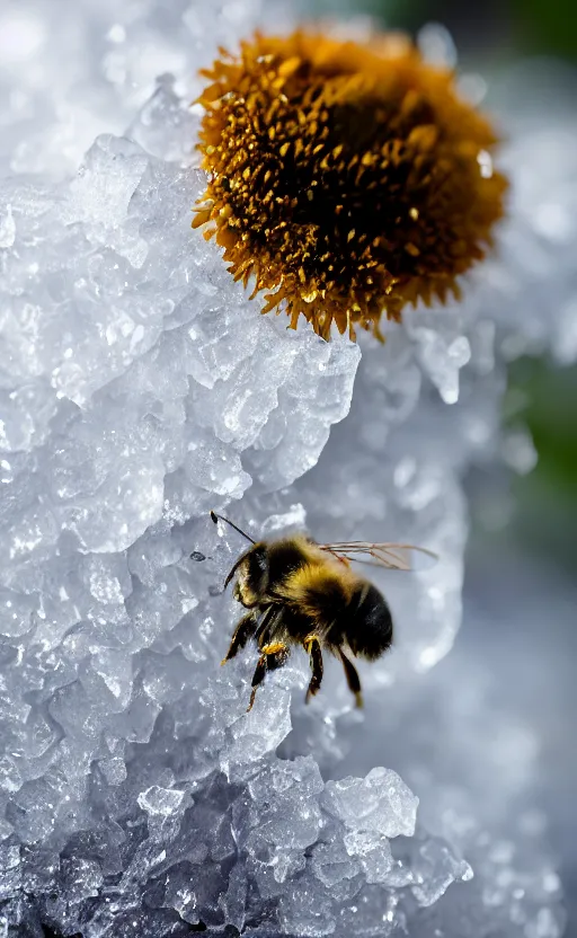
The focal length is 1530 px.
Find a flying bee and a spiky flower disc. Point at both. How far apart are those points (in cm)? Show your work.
Flying bee: pixel (312, 602), depth ≈ 11.6 cm
Spiky flower disc: pixel (344, 176), depth ≈ 12.0 cm
Offset in the image plane ≈ 3.3 cm
Depth offset = 12.0 - 11.6 = 0.4 cm
Distance = √(offset in the image plane² + depth offset²) = √(3.3² + 0.4²) = 3.3 cm
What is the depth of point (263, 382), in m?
0.12
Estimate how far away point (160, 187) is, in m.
0.12
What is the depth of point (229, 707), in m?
0.12
